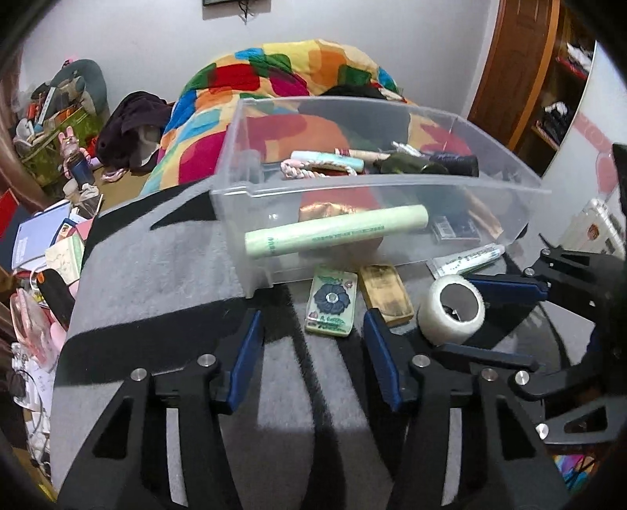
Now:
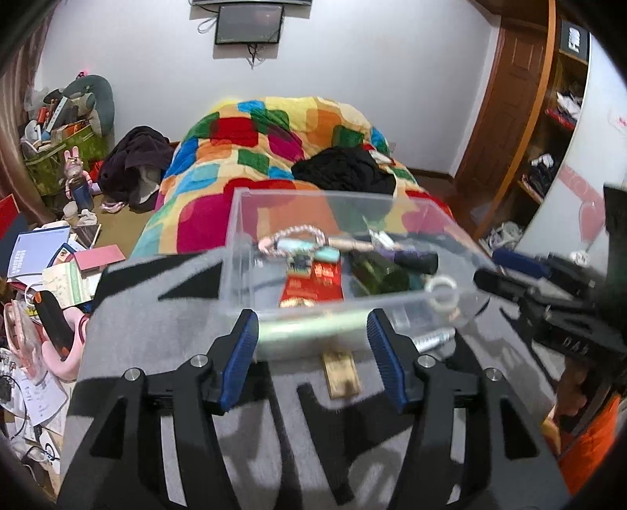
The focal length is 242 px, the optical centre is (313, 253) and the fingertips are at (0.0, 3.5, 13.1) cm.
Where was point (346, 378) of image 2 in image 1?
[393, 297]
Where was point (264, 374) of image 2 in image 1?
[283, 302]
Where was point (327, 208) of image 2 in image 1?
[342, 129]
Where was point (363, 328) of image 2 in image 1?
[409, 231]
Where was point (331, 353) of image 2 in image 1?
[370, 267]
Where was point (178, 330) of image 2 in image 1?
[173, 257]
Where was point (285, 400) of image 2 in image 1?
[313, 333]
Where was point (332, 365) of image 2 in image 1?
[373, 282]
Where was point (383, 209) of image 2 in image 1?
[404, 124]
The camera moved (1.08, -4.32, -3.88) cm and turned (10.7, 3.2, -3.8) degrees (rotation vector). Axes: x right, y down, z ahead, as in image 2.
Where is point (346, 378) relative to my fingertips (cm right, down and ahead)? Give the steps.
Same point in image 1: (393, 297)
Lens distortion: large, but it has little effect on this depth
With the camera's turn undone = (393, 297) rotated by (-10.7, -3.2, 3.8) degrees = (377, 350)
Shift in x = 377 - 346 = 31 px
Pixels from centre = 377 - 313 = 64 px
Depth = (focal length * move right - pixels from centre * move ahead) / shift = (242 * 1.08 - 64 * (-3.88)) / 31 = (261.36 - (-248.32)) / 31 = 509.68 / 31 = 16.4 cm
Right of the camera ≈ 2.5 cm
Down from the camera ≈ 9.4 cm
From the fingertips = (right, down, depth) - fingertips = (2.5, 9.4, 16.4) - (0.0, 3.5, 13.1) = (2.5, 5.9, 3.3) cm
Would closing now pinch that exact spot? no
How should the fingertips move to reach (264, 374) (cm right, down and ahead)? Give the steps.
Same point in image 1: (283, 302)
Lens distortion: too large to triangulate
Depth ≈ 17.1 cm
Right of the camera ≈ -3.9 cm
Down from the camera ≈ 9.5 cm
From the fingertips = (right, down, depth) - fingertips = (-3.9, 9.5, 17.1) - (0.0, 3.5, 13.1) = (-3.9, 6.0, 4.0) cm
Would closing now pinch that exact spot? no
